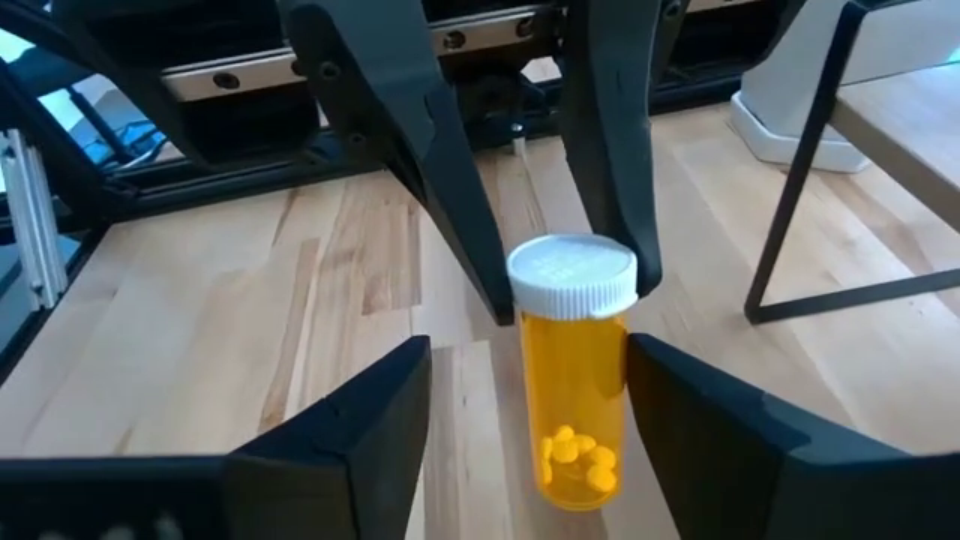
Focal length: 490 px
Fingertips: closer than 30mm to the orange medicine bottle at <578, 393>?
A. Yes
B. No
A. Yes

